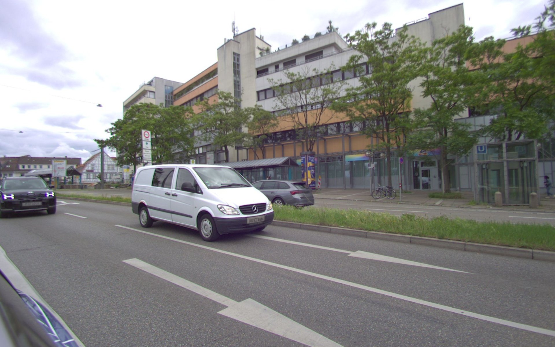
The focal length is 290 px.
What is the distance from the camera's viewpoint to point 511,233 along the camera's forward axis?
5554 mm

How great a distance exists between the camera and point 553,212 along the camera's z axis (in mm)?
13324

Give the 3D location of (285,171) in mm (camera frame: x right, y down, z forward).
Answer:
(1523, -100, 35694)

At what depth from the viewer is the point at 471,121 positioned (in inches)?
1133

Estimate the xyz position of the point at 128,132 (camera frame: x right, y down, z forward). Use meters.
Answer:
(-19.35, -5.27, 38.63)

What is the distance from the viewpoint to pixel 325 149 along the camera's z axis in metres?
37.8

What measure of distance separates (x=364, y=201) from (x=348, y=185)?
1518 centimetres

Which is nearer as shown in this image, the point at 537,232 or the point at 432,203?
the point at 537,232

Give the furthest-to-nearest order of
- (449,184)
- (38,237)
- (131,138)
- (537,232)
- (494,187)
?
(131,138)
(449,184)
(494,187)
(38,237)
(537,232)

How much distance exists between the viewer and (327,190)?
38.8ft

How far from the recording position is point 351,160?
33.5 metres

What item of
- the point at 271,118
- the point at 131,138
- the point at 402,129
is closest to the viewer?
the point at 402,129

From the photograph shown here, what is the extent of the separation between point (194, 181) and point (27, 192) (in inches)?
380

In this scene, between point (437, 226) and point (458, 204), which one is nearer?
point (437, 226)

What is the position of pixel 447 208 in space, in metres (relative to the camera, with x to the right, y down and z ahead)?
(9.77, 1.94, 16.18)

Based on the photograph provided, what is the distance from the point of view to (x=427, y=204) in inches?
701

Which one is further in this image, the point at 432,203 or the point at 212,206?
the point at 432,203

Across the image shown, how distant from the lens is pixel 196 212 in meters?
6.94

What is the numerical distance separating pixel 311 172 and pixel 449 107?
13.6m

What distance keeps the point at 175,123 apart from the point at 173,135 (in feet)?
10.6

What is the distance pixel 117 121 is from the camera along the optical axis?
44574mm

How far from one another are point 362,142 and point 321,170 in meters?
6.34

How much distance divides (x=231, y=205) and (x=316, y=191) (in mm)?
5148
